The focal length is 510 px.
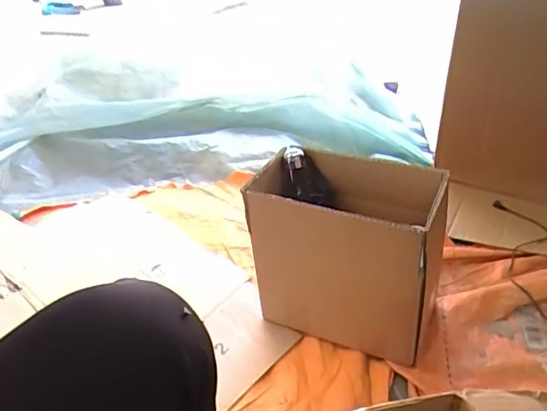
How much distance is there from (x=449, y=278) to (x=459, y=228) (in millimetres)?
161

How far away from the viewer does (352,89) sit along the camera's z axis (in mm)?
1438

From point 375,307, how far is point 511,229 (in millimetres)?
432

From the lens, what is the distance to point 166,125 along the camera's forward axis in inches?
54.87

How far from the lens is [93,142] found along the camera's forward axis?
4.318 feet

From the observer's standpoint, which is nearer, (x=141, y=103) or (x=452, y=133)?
(x=452, y=133)

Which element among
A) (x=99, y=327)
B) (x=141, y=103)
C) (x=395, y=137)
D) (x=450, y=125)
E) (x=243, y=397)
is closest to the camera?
(x=99, y=327)

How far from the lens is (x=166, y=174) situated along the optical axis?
1.270 m

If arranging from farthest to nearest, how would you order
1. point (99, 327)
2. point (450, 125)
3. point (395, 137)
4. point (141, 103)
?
point (141, 103) > point (395, 137) > point (450, 125) > point (99, 327)

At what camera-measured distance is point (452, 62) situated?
94.4 cm

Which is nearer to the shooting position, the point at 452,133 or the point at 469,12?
the point at 469,12

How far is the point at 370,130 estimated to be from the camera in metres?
1.217

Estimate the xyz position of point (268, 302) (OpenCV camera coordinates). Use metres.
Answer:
(-0.008, 0.163, 0.857)

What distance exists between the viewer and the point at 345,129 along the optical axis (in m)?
1.244

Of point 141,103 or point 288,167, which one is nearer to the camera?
point 288,167

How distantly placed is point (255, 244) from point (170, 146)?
22.77 inches

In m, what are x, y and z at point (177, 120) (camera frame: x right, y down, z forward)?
(-0.270, -0.240, 1.429)

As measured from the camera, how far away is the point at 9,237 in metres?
1.109

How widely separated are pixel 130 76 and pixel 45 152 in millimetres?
359

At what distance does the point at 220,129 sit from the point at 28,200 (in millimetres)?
507

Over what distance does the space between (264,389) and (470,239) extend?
500 mm

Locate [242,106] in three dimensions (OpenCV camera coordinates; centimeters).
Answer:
(-8.3, -26.4, 135.2)

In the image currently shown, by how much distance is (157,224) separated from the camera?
3.666ft
